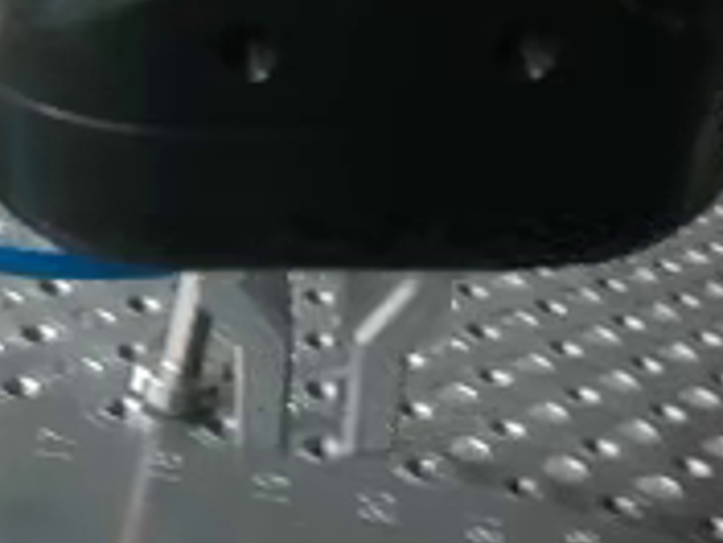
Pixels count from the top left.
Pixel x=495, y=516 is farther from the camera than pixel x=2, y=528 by 0.041 m.
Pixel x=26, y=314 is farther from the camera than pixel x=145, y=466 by 0.033 m.
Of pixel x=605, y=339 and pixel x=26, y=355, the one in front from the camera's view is pixel x=26, y=355.
